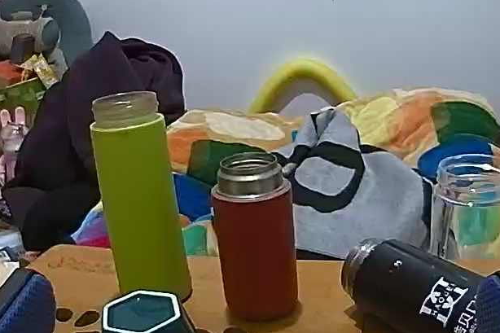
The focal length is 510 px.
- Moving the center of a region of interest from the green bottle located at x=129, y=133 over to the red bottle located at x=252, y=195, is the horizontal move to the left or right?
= right
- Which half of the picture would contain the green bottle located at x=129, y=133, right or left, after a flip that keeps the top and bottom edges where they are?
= right
